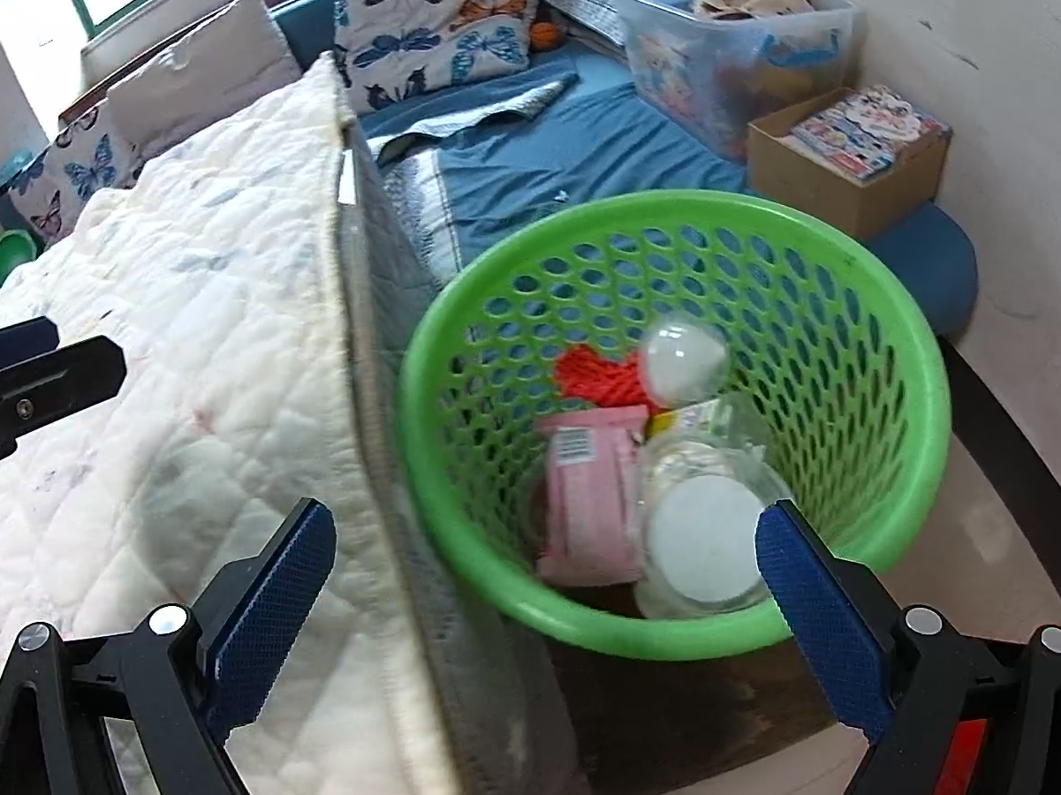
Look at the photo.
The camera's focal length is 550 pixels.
Would the horizontal pixel coordinate of the centre be larger than that of the green basket at (926, 350)?
Options: yes | no
Answer: no
In normalised coordinates running from -1 at the right edge to +1 at the left edge, is the green basket at (926, 350)'s horizontal coordinate positive or negative?
Options: negative | positive
Answer: negative
